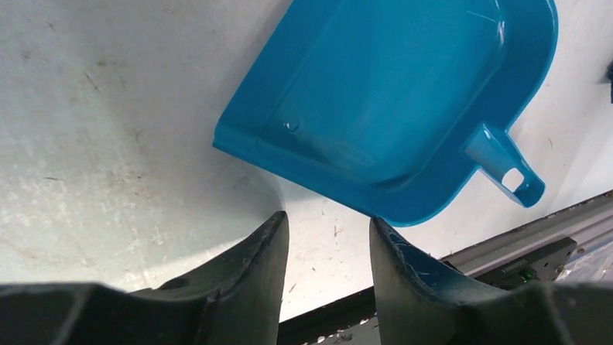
Straight-line range from the fingertips to the blue dustpan seen at (390,83): 0.067 meters.
